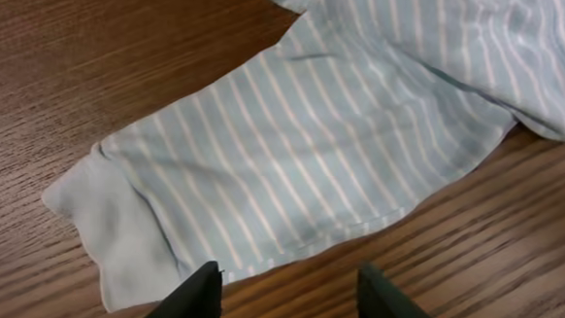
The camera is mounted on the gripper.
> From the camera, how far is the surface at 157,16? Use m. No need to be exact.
around 0.16 m
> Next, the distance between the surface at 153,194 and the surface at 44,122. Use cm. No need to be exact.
around 6 cm
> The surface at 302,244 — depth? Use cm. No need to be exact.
around 16 cm
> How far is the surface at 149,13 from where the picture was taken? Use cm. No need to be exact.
around 16 cm
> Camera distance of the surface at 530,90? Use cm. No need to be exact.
around 18 cm
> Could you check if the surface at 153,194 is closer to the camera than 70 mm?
no
